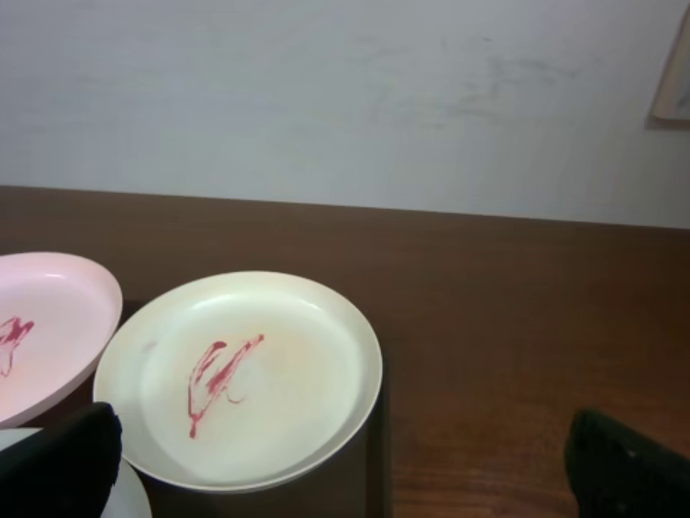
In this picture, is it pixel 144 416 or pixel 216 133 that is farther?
pixel 216 133

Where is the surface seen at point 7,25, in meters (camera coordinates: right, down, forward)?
(-0.402, -0.278, 0.545)

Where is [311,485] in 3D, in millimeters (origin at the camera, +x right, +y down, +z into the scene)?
(-19, 130, 267)

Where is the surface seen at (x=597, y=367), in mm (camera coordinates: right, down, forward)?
(200, 86, 370)

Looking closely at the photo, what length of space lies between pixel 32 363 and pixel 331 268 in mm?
271

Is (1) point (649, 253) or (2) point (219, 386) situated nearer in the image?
(2) point (219, 386)

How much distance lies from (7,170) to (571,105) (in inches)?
29.33

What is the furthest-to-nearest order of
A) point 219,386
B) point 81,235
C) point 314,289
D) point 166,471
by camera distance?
1. point 81,235
2. point 314,289
3. point 219,386
4. point 166,471

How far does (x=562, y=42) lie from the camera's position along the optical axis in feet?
1.716

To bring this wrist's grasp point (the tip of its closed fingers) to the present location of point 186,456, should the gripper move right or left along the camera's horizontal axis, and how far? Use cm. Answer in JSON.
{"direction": "left", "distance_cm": 9.3}

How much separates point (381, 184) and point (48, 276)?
1.303 feet

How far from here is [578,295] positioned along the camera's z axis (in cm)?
46.1

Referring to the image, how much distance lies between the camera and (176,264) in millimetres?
477

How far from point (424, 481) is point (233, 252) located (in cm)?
31.7

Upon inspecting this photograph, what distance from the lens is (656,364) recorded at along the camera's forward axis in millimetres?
377

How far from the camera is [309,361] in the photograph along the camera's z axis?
338 millimetres

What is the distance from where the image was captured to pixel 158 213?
0.587 meters

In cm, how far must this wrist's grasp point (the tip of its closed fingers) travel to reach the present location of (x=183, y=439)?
22.5

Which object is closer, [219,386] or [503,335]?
[219,386]

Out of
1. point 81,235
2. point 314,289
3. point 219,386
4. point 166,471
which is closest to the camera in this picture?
point 166,471

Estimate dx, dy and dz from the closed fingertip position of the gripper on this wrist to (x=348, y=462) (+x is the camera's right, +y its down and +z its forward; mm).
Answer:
(3, 89, 187)

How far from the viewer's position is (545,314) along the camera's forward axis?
43.1cm

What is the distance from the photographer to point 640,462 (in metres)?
0.072

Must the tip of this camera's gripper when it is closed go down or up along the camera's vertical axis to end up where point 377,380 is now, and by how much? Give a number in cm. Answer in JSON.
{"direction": "down", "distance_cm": 4.5}

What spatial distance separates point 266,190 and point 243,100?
12.1 cm

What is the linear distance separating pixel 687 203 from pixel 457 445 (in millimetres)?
522

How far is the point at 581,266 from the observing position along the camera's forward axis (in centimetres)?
51.6
